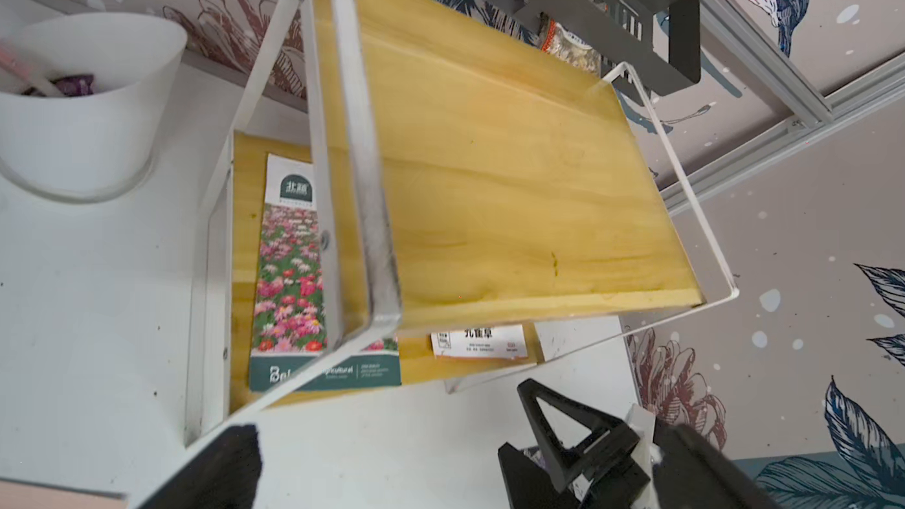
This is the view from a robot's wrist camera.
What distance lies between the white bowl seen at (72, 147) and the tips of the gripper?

392 mm

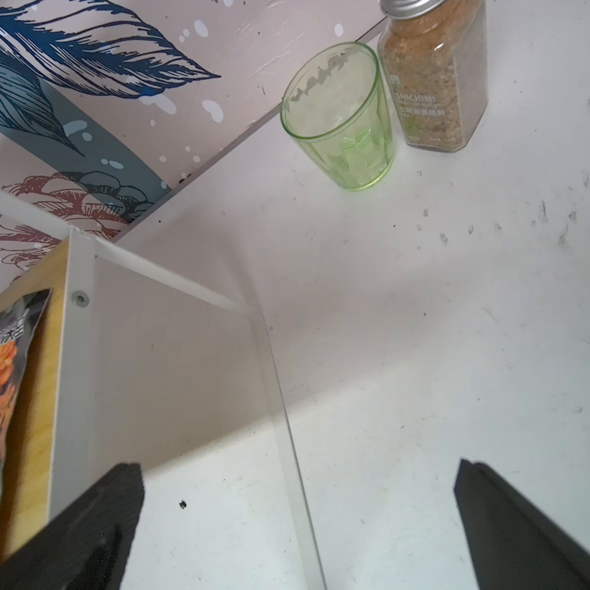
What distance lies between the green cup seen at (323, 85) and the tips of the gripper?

254 mm

